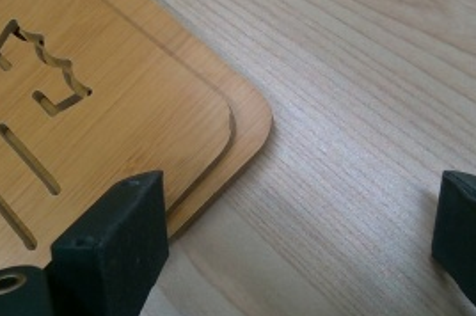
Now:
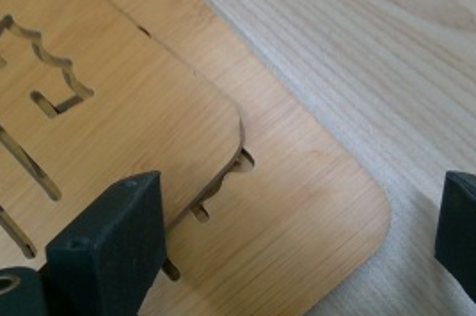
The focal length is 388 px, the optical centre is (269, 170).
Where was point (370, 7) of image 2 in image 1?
out of view
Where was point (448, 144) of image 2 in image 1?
[331, 56]
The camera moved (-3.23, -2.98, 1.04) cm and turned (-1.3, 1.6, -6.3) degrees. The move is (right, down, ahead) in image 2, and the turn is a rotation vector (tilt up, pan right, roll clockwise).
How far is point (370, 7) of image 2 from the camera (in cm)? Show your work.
Match in image 1: out of view, so can't triangulate
Depth by eye ≈ 12.9 cm
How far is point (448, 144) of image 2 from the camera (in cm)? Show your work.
Match in image 1: (331, 56)
Lens distortion: small
Without the rotation = (331, 56) rotated by (1.3, -1.6, 6.3) degrees = (333, 54)
Shift in x = 333 - 448 = -115 px
Pixels from centre = 333 - 269 = 64 px
Depth = (focal length × move right - pixels from centre × move ahead) / shift = (388 × (-3.23) - 64 × 1.04) / (-115) = (-1253.24 - 66.56) / (-115) = -1319.8 / (-115) = 11.5 cm
